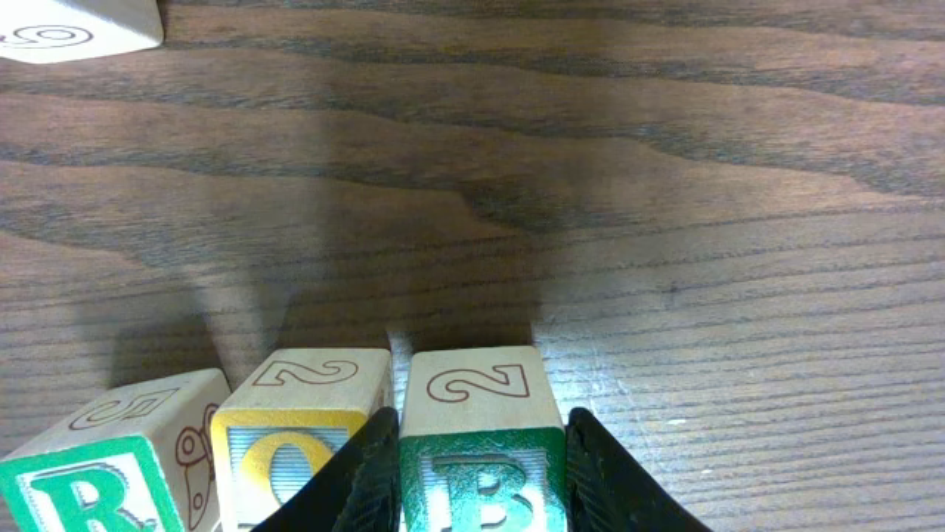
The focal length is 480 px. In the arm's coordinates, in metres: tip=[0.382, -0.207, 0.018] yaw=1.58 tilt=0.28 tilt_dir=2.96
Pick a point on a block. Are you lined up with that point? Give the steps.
Block: pixel (480, 427)
Going straight down, the gripper lands at: (471, 436)
Error right in the image ≈ 0.001 m
Error up in the image ≈ 0.009 m
Image right, in the arm's axes = (cos(yaw), sin(yaw)) = (cos(1.58), sin(1.58)) = (-0.009, 1.000)
Image up, in the arm's axes = (-sin(yaw), cos(yaw)) = (-1.000, -0.009)
Move = error right × image right + error up × image up = 0.001 × (-0.009, 1.000) + 0.009 × (-1.000, -0.009) = (-0.009, 0.001) m
New position = tip + move = (0.382, -0.207) + (-0.009, 0.001) = (0.373, -0.206) m
Length of the move = √((-0.009)² + 0.001²) = 0.009 m
Lined up (within 0.02 m)? 0.009 < 0.02, so yes
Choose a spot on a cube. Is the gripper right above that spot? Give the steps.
Cube: pixel (310, 396)
Going straight down, the gripper lands at: (471, 436)
Error right in the image ≈ -0.031 m
Error up in the image ≈ 0.008 m
Image right, in the arm's axes = (cos(yaw), sin(yaw)) = (cos(1.58), sin(1.58)) = (-0.009, 1.000)
Image up, in the arm's axes = (-sin(yaw), cos(yaw)) = (-1.000, -0.009)
Move = error right × image right + error up × image up = -0.031 × (-0.009, 1.000) + 0.008 × (-1.000, -0.009) = (-0.008, -0.031) m
New position = tip + move = (0.382, -0.207) + (-0.008, -0.031) = (0.374, -0.238) m
Length of the move = √((-0.008)² + (-0.031)²) = 0.032 m
Lined up (within 0.02 m)? 0.032 ≥ 0.02, so no
